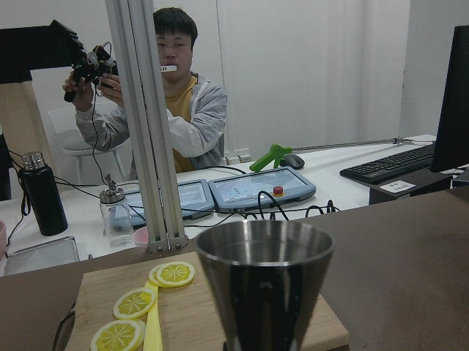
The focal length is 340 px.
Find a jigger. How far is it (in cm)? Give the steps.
Pixel: (264, 267)
Opposite edges: (209, 285), (320, 285)
Span in pixels = 320 - 209 = 111 px
True span ≈ 4.4 cm
Depth = focal length · true span / span in pixels = 340 · 4.4 / 111 = 13.5 cm
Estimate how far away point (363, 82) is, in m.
2.344
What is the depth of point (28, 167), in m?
0.873
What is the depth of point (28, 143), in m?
1.072
